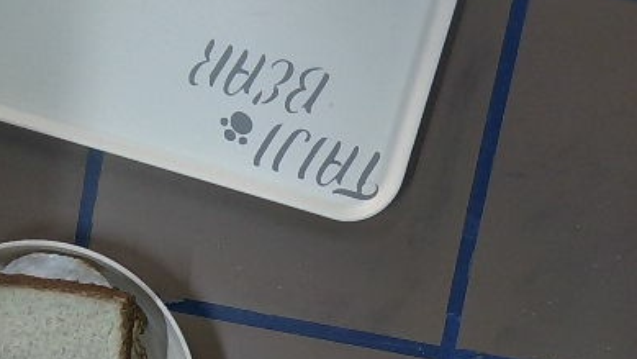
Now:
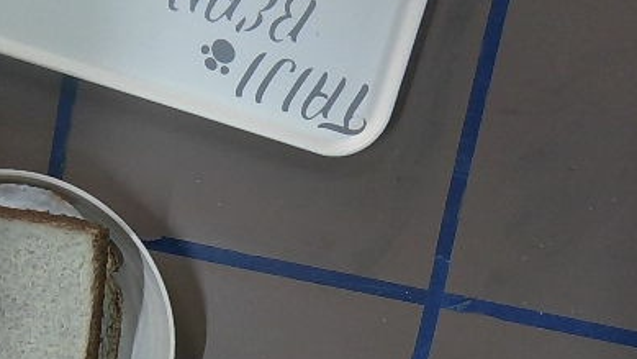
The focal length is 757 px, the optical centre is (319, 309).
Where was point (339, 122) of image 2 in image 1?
[353, 187]
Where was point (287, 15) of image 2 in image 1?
[301, 88]
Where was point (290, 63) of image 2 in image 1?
[305, 133]
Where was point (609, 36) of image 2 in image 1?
[610, 103]
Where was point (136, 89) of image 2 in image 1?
[159, 160]
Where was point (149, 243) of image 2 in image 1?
[172, 305]
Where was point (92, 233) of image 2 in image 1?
[120, 301]
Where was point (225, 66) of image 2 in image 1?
[243, 137]
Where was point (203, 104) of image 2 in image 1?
[223, 173]
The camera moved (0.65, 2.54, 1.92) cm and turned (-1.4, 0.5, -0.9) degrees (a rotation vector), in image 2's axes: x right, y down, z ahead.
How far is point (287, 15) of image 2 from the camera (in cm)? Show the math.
Match in image 1: (301, 88)
Lens distortion: small
Corrected for the turn = (301, 88) rotated by (1.4, -0.5, 0.9) degrees = (298, 67)
Parallax in y = 67 − 15 = 52 px
Pixels from centre = 67 − 309 = -242 px
Depth = (focal length × move down − pixels from centre × move ahead) ÷ parallax = (757 × 2.54 − (-242) × 1.92) ÷ 52 = (1922.78 − (-464.64)) ÷ 52 = 2387.42 ÷ 52 = 45.9 cm
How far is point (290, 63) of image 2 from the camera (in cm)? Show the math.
Match in image 1: (305, 133)
Lens distortion: small
Corrected for the turn = (305, 133) rotated by (1.4, -0.5, 0.9) degrees = (301, 113)
Parallax in y = 113 − 63 = 50 px
Pixels from centre = 113 − 309 = -196 px
Depth = (focal length × move down − pixels from centre × move ahead) ÷ parallax = (757 × 2.54 − (-196) × 1.92) ÷ 50 = (1922.78 − (-376.32)) ÷ 50 = 2299.1 ÷ 50 = 46.0 cm
